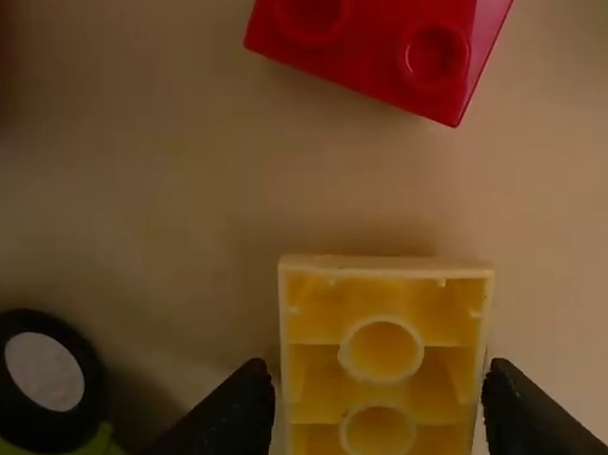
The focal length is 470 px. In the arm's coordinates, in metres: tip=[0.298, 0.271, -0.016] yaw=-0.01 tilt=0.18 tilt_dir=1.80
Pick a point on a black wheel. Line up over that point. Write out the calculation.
Black wheel: at (47, 379)
Where the gripper would land: (375, 385)
Gap right in the image ≈ -0.057 m
Gap up in the image ≈ 0.009 m
Image right, in the arm's axes = (cos(yaw), sin(yaw)) = (cos(-0.01), sin(-0.01)) = (1.000, -0.010)
Image up, in the arm's axes = (-sin(yaw), cos(yaw)) = (0.010, 1.000)
Move = gap right × image right + gap up × image up = -0.057 × (1.000, -0.010) + 0.009 × (0.010, 1.000) = (-0.057, 0.010) m
Target = tip + move = (0.298, 0.271) + (-0.057, 0.010) = (0.241, 0.281) m
Length of the move = √((-0.057)² + 0.010²) = 0.058 m
Already lined up (within 0.02 m)? 0.058 ≥ 0.02, so no
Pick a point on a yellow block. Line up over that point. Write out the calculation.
Yellow block: at (381, 383)
Where the gripper would land: (375, 385)
Gap right in the image ≈ 0.002 m
Gap up in the image ≈ 0.007 m
Image right, in the arm's axes = (cos(yaw), sin(yaw)) = (cos(-0.01), sin(-0.01)) = (1.000, -0.010)
Image up, in the arm's axes = (-sin(yaw), cos(yaw)) = (0.010, 1.000)
Move = gap right × image right + gap up × image up = 0.002 × (1.000, -0.010) + 0.007 × (0.010, 1.000) = (0.002, 0.007) m
Target = tip + move = (0.298, 0.271) + (0.002, 0.007) = (0.300, 0.278) m
Length of the move = √(0.002² + 0.007²) = 0.007 m
Already lined up (within 0.02 m)? 0.007 < 0.02, so yes
